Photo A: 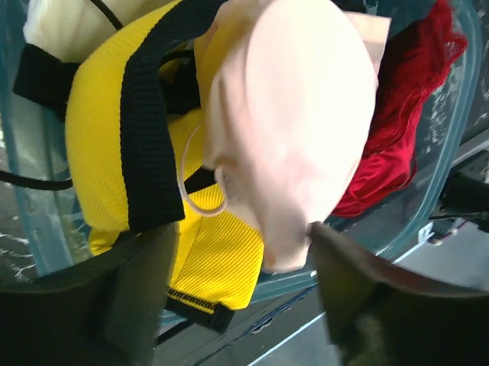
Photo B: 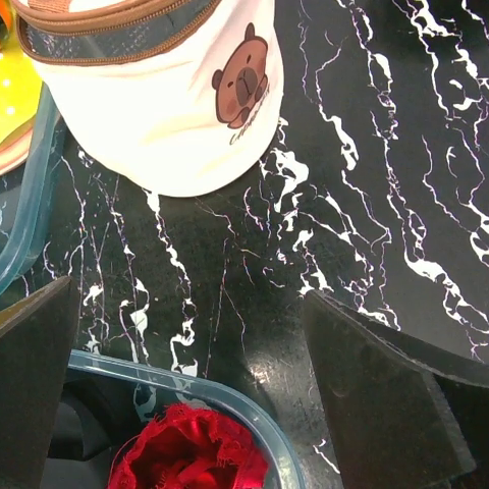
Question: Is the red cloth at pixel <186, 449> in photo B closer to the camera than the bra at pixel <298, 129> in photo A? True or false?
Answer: false

